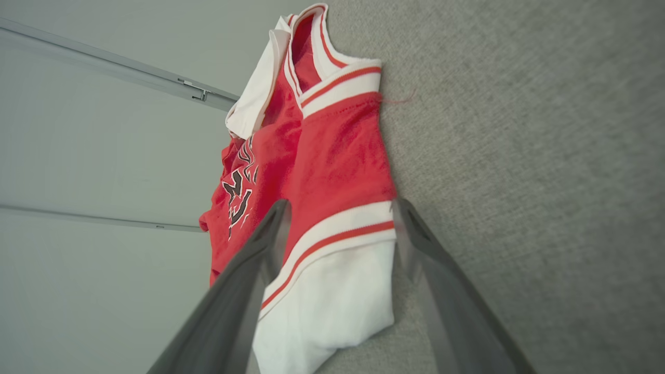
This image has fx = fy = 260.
Say the depth of the spot at 223,27. A rough figure will do.
Answer:
0.56 m.
Say the depth of the spot at 371,293. A rough figure will do.
Answer:
0.11 m.
Say the depth of the white sleeve at 328,306. A rough figure will do.
Answer:
0.12 m.
Say the depth of the spot at 500,264. A rough figure will do.
Answer:
0.08 m.
Say the depth of the spot at 88,280. A rough figure will do.
Answer:
1.09 m.
Say the depth of the spot at 509,297. A rough figure will do.
Answer:
0.08 m.
Let me know the depth of the spot at 535,282. A rough figure will do.
Answer:
Estimated at 0.07 m.
Are the camera and the spot at 403,185 separated by more than 0.08 m?
Answer:
Yes
